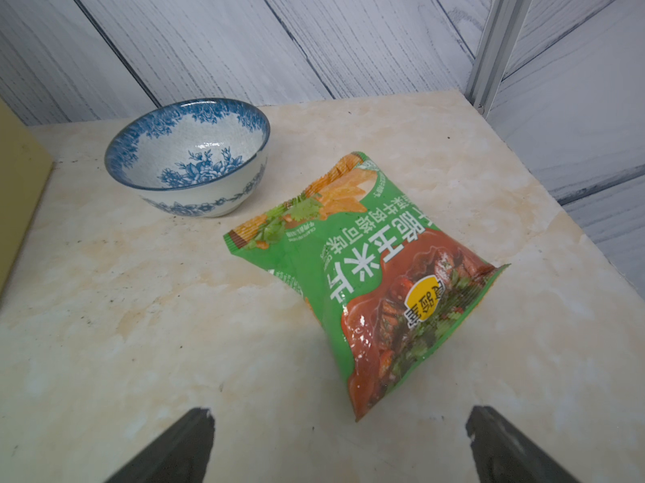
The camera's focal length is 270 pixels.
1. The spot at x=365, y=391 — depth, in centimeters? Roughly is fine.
The camera is 13 centimeters from the spot at x=365, y=391.
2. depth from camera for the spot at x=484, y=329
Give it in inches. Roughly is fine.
I'd say 6 inches.
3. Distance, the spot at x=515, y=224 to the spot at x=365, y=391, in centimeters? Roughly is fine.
That's roughly 19 centimeters.
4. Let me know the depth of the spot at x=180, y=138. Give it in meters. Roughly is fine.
Depth: 0.26 meters.
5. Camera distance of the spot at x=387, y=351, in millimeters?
Close to 127 millimeters.
